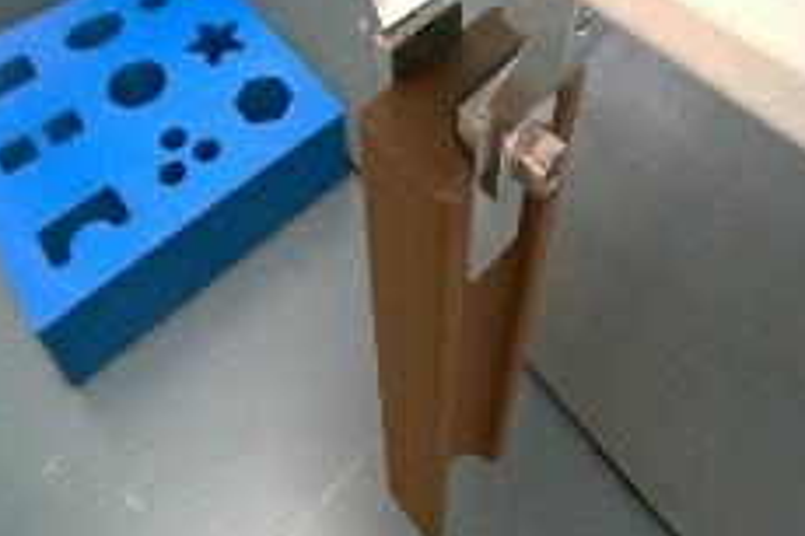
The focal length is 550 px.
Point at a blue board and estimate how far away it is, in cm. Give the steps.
Position in the image: (145, 131)
Edges: (30, 20), (224, 268)
Span in the image = √((224 - 30)² + (268 - 20)²) = 315 px
Physical span ≈ 23.3 cm
Distance = focal length · physical span / span in the image = 550 · 23.3 / 315 = 40.7 cm
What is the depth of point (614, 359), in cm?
33.8
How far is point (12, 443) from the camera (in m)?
0.333
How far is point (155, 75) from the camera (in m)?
0.427
